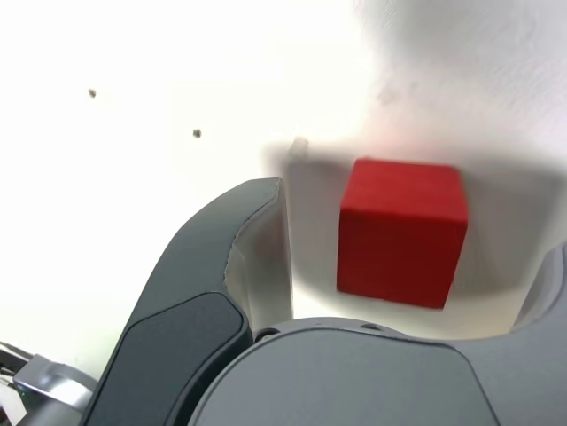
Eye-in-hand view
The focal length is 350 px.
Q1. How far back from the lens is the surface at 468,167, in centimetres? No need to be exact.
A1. 13 cm

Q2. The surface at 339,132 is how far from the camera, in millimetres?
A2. 143 mm

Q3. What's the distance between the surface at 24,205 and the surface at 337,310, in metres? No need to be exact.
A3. 0.22 m

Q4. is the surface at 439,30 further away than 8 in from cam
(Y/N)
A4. N

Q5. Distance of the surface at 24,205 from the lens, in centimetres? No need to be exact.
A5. 24 cm

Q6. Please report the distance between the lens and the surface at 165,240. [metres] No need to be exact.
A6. 0.21 m

